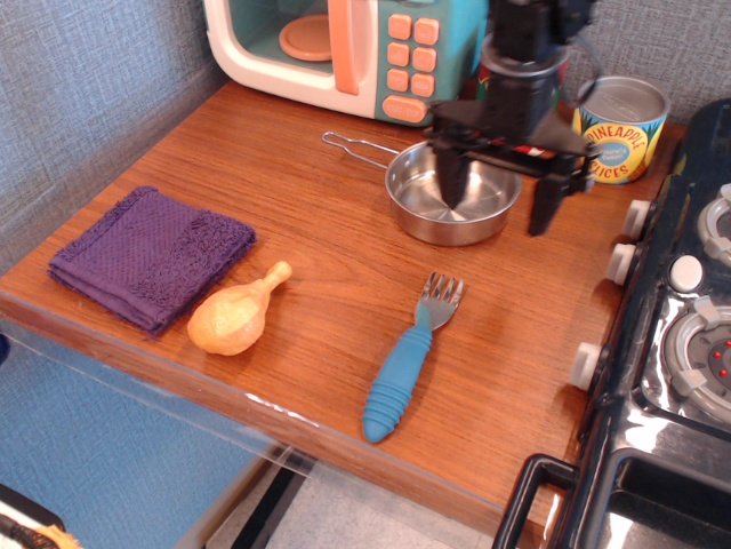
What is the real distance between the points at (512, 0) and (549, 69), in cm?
4.0
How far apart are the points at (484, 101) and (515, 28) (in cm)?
4.6
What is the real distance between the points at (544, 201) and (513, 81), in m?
0.07
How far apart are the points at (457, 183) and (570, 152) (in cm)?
8.1
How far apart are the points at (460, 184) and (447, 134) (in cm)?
4.3
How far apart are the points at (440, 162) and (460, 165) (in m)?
0.02
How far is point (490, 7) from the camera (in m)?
0.35
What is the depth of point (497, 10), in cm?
33.9
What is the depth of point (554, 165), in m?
0.39
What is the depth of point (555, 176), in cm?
38.1
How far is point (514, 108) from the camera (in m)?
0.37
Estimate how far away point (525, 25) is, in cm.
33.4
